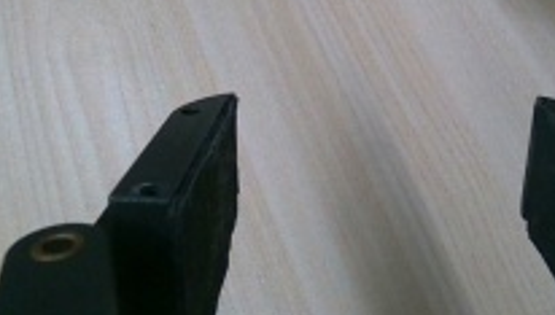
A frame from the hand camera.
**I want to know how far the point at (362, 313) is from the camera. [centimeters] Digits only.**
15.0

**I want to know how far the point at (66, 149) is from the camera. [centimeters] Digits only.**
17.6

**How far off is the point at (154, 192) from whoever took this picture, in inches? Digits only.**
2.9

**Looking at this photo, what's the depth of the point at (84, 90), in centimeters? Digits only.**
17.9

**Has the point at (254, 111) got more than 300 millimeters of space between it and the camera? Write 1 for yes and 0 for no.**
0

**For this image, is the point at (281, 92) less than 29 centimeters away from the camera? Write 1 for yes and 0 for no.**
1

